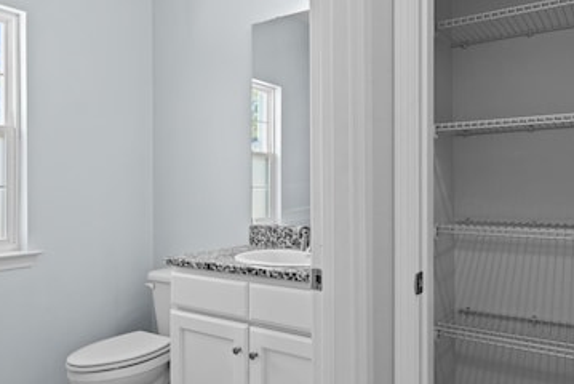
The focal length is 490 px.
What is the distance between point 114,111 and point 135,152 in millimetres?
270

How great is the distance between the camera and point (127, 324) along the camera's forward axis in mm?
2991

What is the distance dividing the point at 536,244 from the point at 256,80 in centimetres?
158

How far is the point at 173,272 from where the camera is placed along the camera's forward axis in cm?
210

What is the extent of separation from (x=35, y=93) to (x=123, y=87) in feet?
1.63

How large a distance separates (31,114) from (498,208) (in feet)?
7.42

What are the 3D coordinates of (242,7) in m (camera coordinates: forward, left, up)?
(2.67, 0.23, 0.99)

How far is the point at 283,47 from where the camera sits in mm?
2518

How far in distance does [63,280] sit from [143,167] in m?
0.79

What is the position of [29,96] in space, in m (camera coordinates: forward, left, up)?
(2.58, 1.27, 0.47)

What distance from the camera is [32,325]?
259cm

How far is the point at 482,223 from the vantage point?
186 centimetres

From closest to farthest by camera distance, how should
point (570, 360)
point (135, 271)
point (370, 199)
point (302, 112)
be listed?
1. point (370, 199)
2. point (570, 360)
3. point (302, 112)
4. point (135, 271)

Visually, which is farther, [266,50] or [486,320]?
[266,50]

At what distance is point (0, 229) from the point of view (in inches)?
102

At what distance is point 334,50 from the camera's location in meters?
1.20

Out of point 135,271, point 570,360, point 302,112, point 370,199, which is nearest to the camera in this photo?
point 370,199

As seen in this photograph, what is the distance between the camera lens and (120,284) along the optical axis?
2.96 m

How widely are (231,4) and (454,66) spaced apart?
1367 mm

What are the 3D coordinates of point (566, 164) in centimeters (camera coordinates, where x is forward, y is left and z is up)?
(168, -101, 10)

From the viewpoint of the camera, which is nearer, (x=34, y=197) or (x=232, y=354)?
(x=232, y=354)

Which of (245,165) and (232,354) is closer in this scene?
(232,354)

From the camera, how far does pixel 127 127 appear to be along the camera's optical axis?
3.01m
